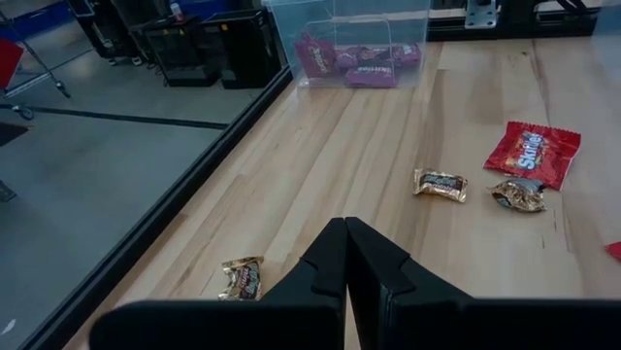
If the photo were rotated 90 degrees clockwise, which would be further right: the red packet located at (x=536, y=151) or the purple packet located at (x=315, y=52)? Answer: The purple packet
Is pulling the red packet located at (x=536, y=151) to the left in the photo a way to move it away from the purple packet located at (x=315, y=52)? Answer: No
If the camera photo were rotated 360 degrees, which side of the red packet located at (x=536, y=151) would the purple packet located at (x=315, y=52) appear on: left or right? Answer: Left
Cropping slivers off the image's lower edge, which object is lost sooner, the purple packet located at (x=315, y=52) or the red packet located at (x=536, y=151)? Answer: The red packet
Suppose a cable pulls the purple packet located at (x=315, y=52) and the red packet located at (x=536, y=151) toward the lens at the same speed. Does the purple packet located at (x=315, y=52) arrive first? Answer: No
